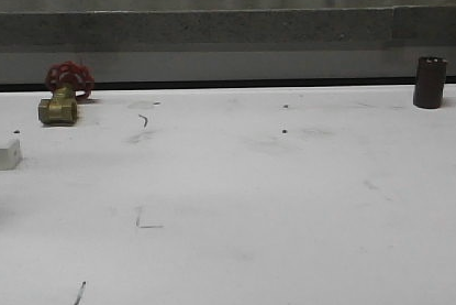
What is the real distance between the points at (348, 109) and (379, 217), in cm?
21.0
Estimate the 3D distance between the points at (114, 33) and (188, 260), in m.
0.344
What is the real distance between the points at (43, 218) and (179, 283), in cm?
13.6
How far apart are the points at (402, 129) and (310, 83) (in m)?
0.154
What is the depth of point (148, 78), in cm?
66.3
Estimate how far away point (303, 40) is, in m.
0.630
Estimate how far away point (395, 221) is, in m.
0.406
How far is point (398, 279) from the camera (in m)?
0.349
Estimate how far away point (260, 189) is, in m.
0.451
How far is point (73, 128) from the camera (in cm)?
56.0
